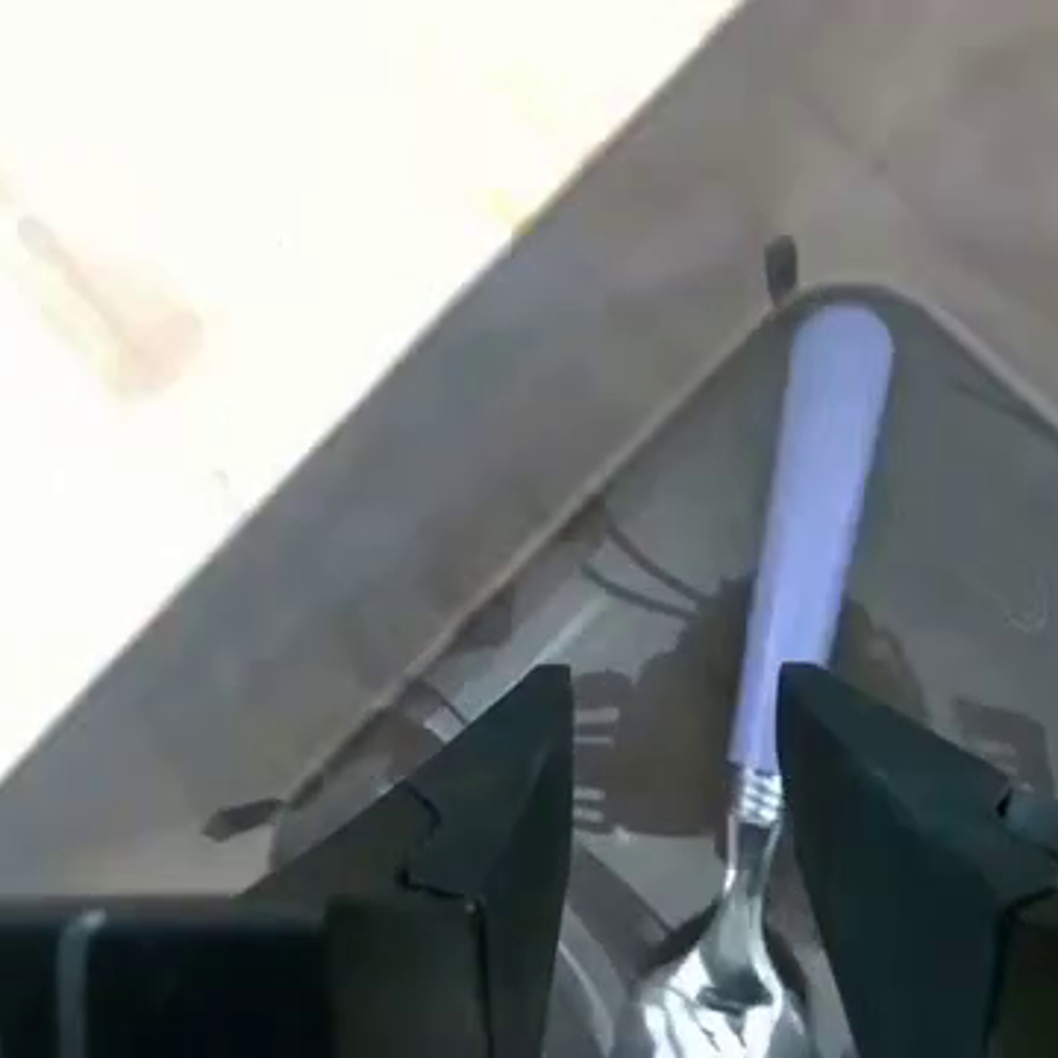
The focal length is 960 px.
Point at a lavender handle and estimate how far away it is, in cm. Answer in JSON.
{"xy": [844, 342], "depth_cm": 17.7}
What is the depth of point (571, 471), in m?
0.19
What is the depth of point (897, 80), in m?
0.19
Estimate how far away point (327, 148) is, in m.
0.21
